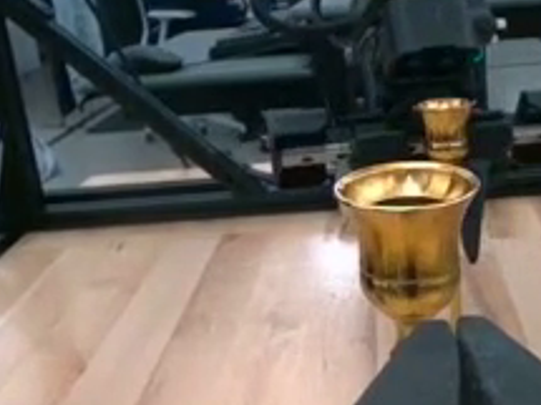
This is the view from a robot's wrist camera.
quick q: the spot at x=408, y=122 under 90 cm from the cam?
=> Yes.
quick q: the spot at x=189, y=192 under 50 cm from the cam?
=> No.
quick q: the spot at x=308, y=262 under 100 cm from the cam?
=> Yes.
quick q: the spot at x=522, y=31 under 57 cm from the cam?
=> No.
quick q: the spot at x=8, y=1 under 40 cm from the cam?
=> No.
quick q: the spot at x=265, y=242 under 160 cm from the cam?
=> Yes.
